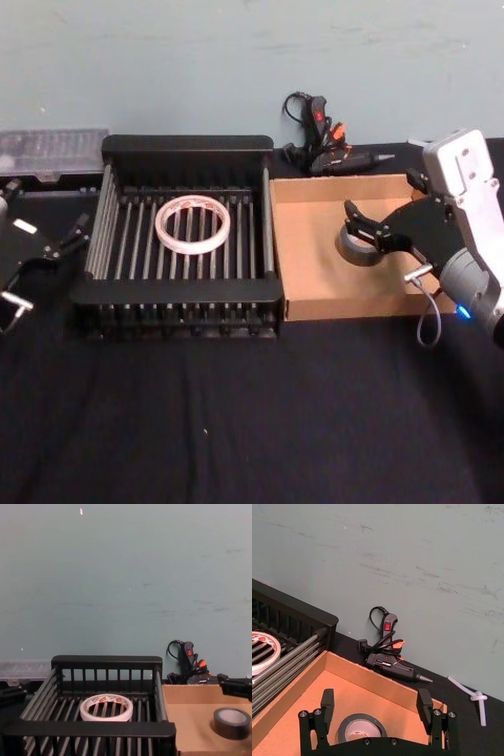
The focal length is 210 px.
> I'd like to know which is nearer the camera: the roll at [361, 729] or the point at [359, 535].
The roll at [361, 729]
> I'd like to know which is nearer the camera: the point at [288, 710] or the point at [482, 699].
The point at [288, 710]
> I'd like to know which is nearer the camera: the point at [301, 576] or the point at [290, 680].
The point at [290, 680]
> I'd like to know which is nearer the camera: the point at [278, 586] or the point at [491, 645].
The point at [491, 645]
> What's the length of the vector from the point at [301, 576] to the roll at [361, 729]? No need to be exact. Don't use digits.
Thirteen inches
